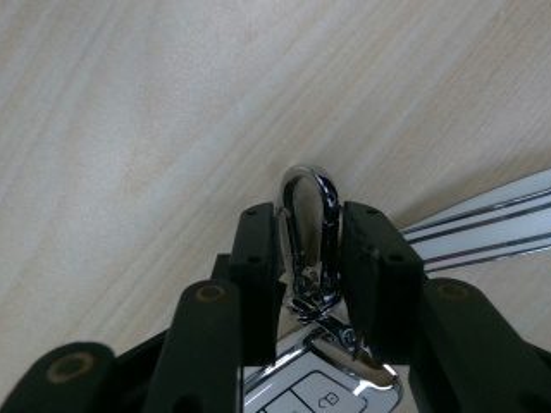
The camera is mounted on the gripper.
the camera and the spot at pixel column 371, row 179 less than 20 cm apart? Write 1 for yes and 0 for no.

1

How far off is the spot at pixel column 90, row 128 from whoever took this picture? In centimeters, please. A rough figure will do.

11 cm

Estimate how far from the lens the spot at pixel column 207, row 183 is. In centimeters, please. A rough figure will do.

11 cm

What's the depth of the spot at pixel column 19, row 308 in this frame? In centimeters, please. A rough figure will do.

12 cm

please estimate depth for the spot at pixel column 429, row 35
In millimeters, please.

106 mm

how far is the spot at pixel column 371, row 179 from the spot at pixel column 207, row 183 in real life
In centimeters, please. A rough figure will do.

5 cm

